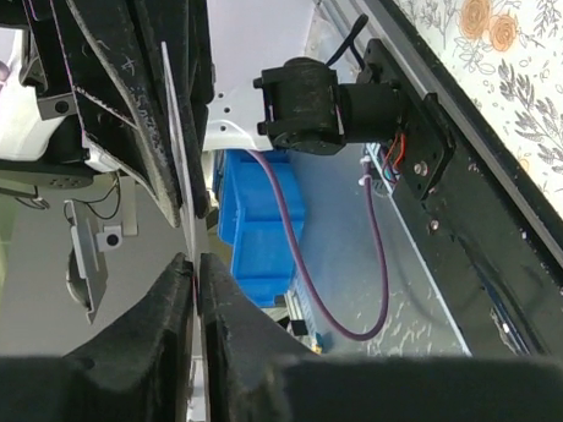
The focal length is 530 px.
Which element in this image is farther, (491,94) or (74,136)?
(74,136)

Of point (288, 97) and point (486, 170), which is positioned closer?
point (486, 170)

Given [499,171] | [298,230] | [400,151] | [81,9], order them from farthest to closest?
[298,230] → [400,151] → [499,171] → [81,9]

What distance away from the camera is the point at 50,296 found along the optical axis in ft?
8.006

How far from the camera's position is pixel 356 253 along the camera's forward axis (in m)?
0.707

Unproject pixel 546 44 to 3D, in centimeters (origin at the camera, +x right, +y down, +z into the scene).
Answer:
(17.9, -11.5, 38.9)

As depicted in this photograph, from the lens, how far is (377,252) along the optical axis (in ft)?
2.031

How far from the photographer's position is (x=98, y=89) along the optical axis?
0.646ft

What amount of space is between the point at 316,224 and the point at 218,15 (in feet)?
1.163

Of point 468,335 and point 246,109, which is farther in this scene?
point 246,109

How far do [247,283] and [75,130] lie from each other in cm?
49.9

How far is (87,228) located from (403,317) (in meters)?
0.534

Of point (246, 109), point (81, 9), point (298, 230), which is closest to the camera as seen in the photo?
point (81, 9)

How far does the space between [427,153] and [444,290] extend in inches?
5.03

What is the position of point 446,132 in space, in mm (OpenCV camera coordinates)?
(145, -71, 502)

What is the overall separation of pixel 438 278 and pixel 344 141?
0.158m

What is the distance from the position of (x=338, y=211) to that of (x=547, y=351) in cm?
38.4

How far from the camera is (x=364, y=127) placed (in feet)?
1.810

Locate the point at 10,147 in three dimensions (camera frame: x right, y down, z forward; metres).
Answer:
(-0.250, -0.058, 0.455)

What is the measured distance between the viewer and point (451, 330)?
0.515 meters

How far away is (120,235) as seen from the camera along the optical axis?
3.231ft

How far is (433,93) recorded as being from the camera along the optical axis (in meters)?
0.514

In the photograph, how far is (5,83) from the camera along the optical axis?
1.279 feet
